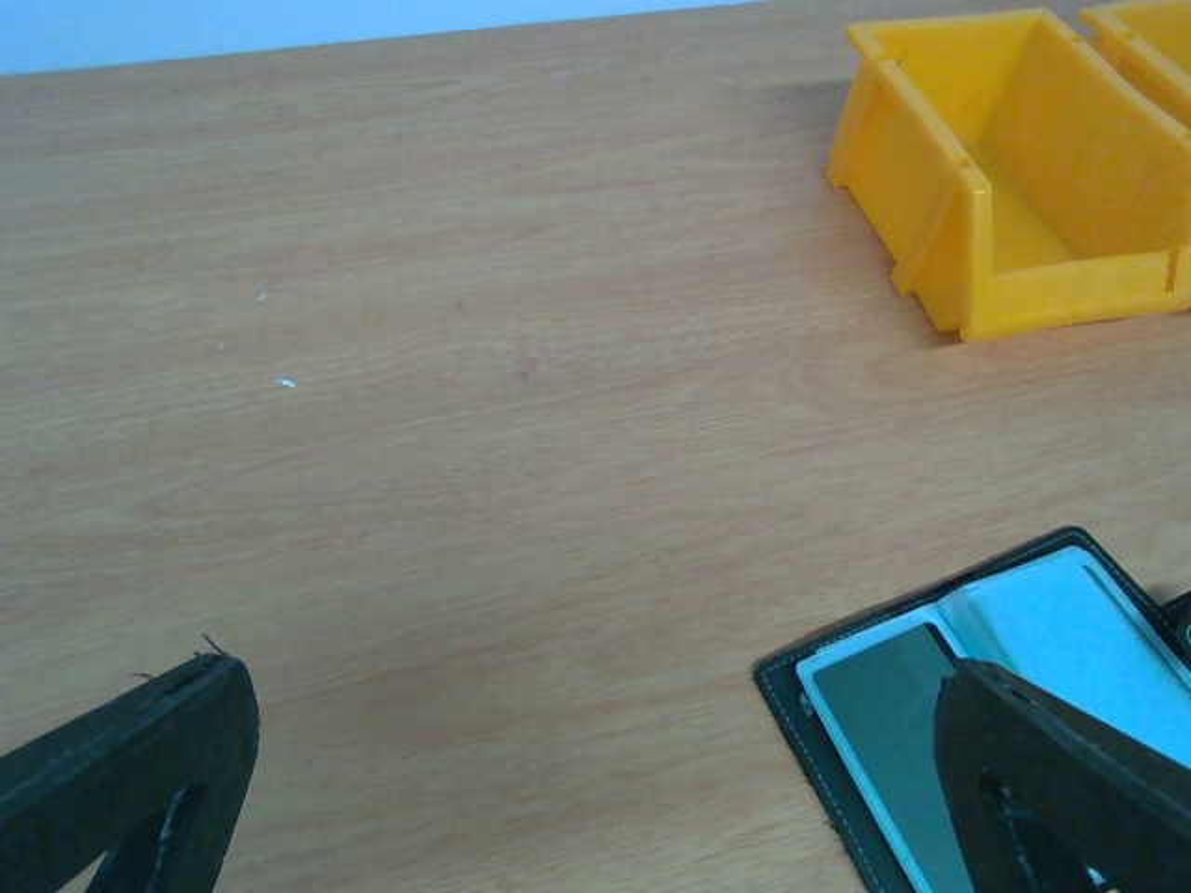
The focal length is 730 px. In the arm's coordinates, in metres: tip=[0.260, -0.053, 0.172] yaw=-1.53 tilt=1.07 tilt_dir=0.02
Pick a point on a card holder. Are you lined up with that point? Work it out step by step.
Card holder: pixel (778, 683)
Spot straight below the gripper: (574, 848)
Offset right in the picture ≈ 0.071 m
Offset up in the picture ≈ 0.053 m
Picture right, in the arm's axes = (cos(yaw), sin(yaw)) = (cos(-1.53), sin(-1.53)) = (0.041, -0.999)
Picture up, in the arm's axes = (-sin(yaw), cos(yaw)) = (0.999, 0.041)
Move = offset right × picture right + offset up × picture up = 0.071 × (0.041, -0.999) + 0.053 × (0.999, 0.041) = (0.056, -0.069) m
Target = tip + move = (0.260, -0.053) + (0.056, -0.069) = (0.316, -0.122) m
Length of the move = √(0.056² + (-0.069)²) = 0.089 m
Lined up (within 0.02 m)? 0.089 ≥ 0.02, so no
